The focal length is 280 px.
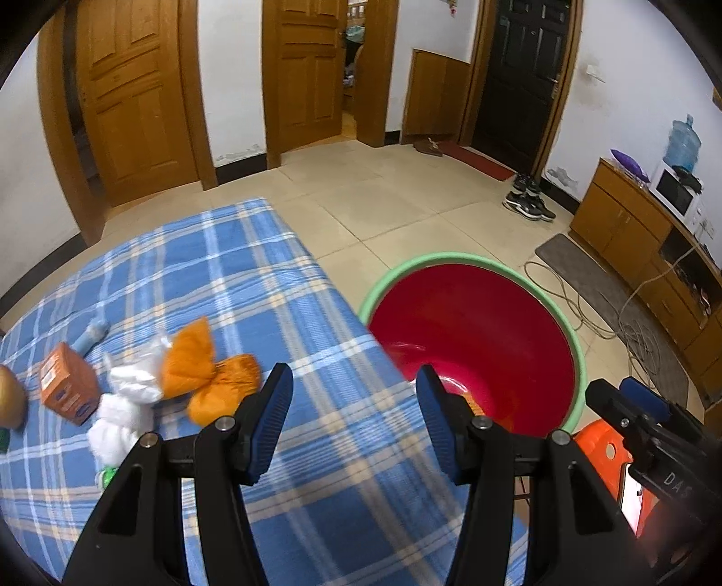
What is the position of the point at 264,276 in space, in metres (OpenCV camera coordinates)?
(-0.085, -0.019, 0.245)

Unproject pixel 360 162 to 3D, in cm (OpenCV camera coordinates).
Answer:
(2.2, -93.7, 175.9)

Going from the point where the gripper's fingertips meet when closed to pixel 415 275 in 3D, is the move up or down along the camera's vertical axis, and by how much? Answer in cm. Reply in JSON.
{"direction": "up", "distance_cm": 6.0}

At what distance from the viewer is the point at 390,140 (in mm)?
2047

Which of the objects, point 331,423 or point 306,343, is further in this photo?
point 306,343

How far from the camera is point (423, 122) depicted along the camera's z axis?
2026 mm

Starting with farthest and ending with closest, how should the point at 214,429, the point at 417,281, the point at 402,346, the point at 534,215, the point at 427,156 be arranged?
the point at 427,156
the point at 534,215
the point at 402,346
the point at 417,281
the point at 214,429

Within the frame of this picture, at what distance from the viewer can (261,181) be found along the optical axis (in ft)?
5.008

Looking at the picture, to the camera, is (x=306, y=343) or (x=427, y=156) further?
(x=427, y=156)

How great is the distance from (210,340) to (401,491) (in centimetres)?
15.2

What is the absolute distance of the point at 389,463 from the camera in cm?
15.1

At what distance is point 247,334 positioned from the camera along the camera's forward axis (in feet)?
0.681

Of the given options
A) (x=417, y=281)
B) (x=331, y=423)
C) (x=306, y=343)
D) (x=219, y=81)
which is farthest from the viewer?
(x=219, y=81)

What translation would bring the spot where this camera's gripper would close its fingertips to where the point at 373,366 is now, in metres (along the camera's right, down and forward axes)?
(0.012, 0.015, 0.066)

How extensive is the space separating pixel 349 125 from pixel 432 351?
105.28 inches

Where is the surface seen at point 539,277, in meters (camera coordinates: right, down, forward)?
(0.851, -0.096, 1.097)

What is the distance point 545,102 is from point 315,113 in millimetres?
1930

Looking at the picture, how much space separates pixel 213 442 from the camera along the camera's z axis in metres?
0.064

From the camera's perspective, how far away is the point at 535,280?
1081mm

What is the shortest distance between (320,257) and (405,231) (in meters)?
0.424

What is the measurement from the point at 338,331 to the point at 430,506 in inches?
5.74

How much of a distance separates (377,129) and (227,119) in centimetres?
117.7

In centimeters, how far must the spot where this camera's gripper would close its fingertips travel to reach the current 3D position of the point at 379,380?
6.5

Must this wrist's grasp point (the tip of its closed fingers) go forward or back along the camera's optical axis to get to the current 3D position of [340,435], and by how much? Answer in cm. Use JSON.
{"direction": "forward", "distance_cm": 3.2}

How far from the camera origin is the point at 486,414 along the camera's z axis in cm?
39.2

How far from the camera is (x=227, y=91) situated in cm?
110.0

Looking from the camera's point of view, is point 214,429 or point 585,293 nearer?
point 214,429
